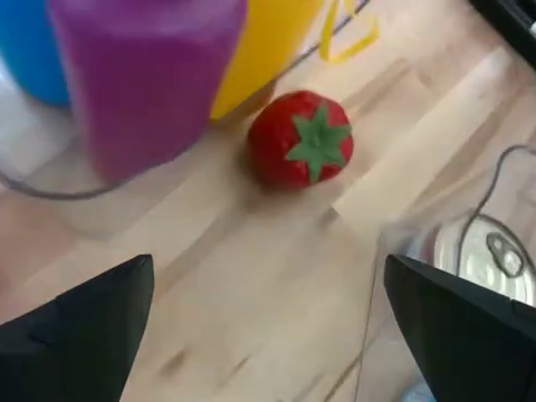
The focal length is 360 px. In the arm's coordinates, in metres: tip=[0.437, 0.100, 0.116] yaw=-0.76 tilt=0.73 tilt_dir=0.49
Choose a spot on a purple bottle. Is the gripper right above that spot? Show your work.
Purple bottle: at (142, 78)
Spot straight below the gripper: (201, 300)
Error right in the picture ~ -0.044 m
Error up in the picture ~ 0.065 m
Picture right, in the arm's axes = (cos(yaw), sin(yaw)) = (cos(-0.76), sin(-0.76)) = (0.725, -0.689)
Picture up, in the arm's axes = (-sin(yaw), cos(yaw)) = (0.689, 0.725)
Move = error right * picture right + error up * picture up = -0.044 * (0.725, -0.689) + 0.065 * (0.689, 0.725) = (0.013, 0.077) m
Goal = tip + move = (0.437, 0.100) + (0.013, 0.077) = (0.450, 0.177) m
Distance to move = sqrt(0.013**2 + 0.077**2) = 0.078 m
Lined up (within 0.02 m)? 0.078 >= 0.02, so no
